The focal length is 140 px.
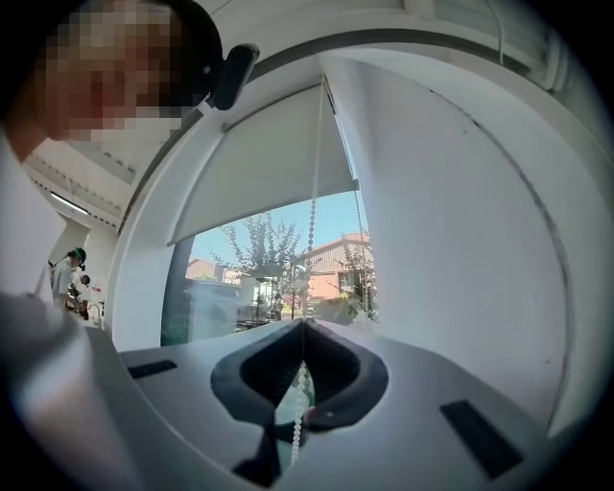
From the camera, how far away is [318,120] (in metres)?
0.407

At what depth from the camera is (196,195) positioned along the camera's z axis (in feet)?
1.738

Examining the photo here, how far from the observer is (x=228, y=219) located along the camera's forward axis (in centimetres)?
37.2

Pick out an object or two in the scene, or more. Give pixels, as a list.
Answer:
- bead chain [312,222]
- roller blind [269,169]
- white wall [461,240]

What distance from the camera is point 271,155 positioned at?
40.7cm

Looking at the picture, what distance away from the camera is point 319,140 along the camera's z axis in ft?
1.179

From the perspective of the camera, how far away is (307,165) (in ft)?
1.106

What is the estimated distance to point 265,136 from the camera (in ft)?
1.596

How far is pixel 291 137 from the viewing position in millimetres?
415
